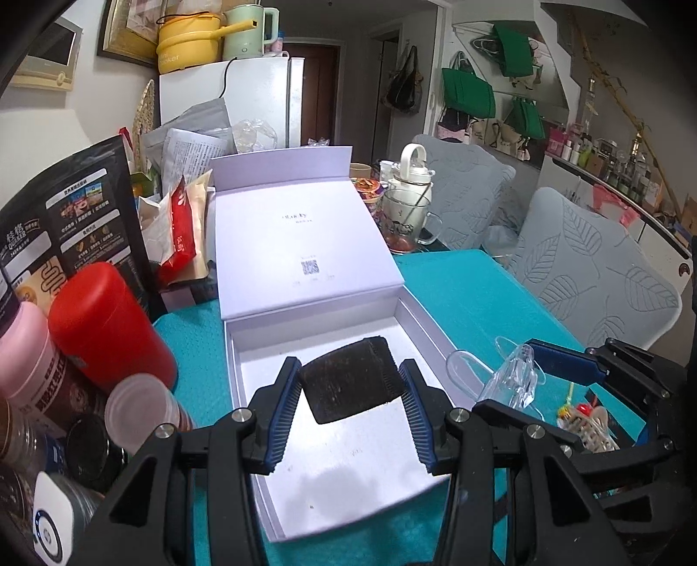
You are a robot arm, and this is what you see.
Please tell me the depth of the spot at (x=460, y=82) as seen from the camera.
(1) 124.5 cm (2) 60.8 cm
1
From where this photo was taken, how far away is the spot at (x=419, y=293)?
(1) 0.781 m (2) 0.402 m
2
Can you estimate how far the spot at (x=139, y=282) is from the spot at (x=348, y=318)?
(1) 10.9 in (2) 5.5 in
1
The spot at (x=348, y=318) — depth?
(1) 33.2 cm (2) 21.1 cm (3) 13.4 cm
1
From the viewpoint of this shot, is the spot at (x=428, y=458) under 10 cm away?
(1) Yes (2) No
1
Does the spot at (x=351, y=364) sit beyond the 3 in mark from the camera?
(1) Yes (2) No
1
